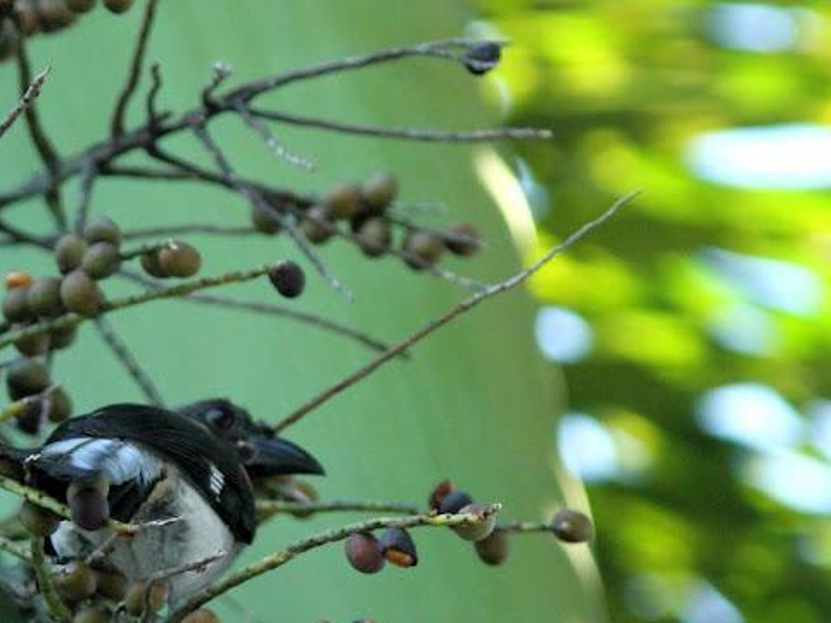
Q: What depth does the camera see the bird @ (159, 485) at?
A: 1.21 meters
Q: The surface at (809, 19) further away than the surface at (82, 494)?
A: Yes
Q: What's the spatial distance between the surface at (82, 494) and the bird @ (159, 485)?
A: 0.15 meters
Q: What's the depth of the surface at (477, 157) in this frame?
A: 1.66 meters
